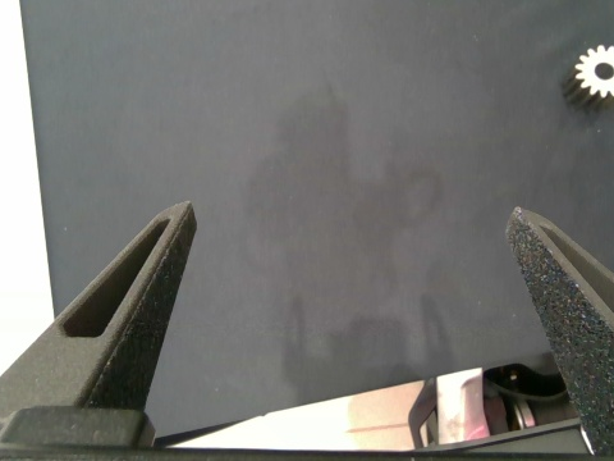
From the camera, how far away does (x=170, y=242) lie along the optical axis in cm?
10.3

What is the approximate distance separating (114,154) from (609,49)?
0.440 meters

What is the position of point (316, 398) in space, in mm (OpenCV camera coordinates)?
(8, 133, 327)

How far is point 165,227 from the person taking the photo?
108 millimetres

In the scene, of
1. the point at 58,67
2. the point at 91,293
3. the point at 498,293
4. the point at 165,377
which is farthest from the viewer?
the point at 58,67

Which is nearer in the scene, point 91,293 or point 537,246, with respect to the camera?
point 91,293

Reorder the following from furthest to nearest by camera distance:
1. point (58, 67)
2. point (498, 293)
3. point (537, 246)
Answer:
point (58, 67) > point (498, 293) > point (537, 246)

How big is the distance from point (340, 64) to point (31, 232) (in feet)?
1.041

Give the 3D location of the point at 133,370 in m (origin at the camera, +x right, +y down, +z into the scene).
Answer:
(-0.034, 0.028, 0.082)

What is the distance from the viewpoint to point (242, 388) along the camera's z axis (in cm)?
33.6

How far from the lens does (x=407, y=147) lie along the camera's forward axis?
34.9cm

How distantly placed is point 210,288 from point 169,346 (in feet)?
0.191

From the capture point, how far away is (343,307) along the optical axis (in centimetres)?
33.6

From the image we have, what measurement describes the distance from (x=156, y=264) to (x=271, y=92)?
0.308 m

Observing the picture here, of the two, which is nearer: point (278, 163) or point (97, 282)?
point (97, 282)

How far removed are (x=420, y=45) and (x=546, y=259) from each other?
31.4cm

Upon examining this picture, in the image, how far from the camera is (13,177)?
0.390 meters

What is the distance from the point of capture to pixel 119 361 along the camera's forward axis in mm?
76

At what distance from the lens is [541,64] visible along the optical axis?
0.345m

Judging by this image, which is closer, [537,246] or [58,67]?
[537,246]

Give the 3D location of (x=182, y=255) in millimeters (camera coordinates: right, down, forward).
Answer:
(-34, 7, 113)

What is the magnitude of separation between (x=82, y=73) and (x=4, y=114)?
0.280 ft

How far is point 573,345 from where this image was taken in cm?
9.2
